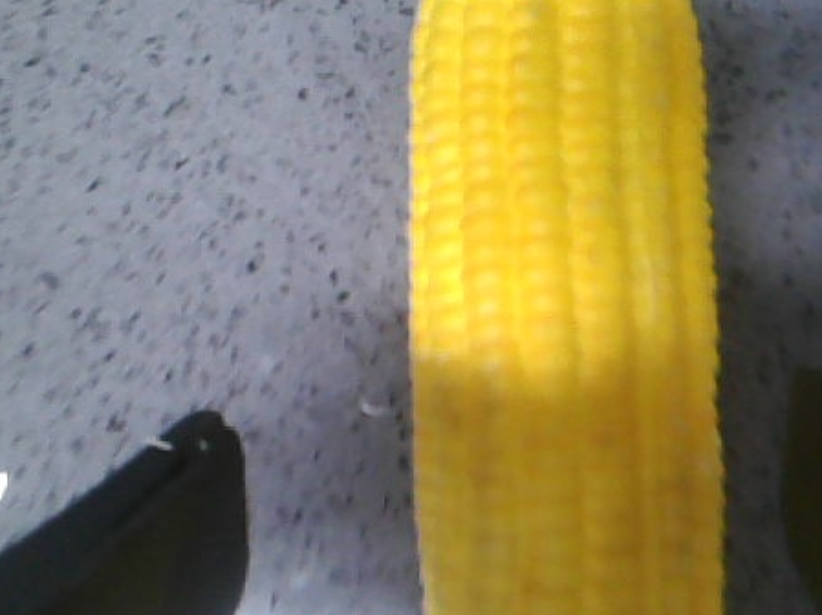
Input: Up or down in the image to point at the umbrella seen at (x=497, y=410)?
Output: This photo doesn't show any umbrella.
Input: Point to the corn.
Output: (x=566, y=302)
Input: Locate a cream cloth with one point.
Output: I can't tell, because I don't see any cream cloth.
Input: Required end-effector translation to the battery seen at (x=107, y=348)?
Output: I can't tell, because I don't see any battery.
